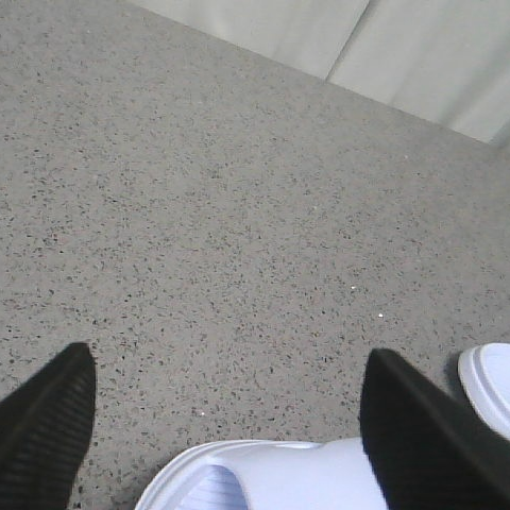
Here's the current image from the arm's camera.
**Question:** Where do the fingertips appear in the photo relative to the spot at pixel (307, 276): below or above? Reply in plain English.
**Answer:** The fingertips appear below the spot at pixel (307, 276) in the photo.

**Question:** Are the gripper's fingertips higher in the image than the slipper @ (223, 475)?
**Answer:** Yes.

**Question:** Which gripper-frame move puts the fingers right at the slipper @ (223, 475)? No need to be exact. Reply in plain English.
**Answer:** To get to the slipper @ (223, 475): 3 mm left, 112 mm down and 85 mm forward.

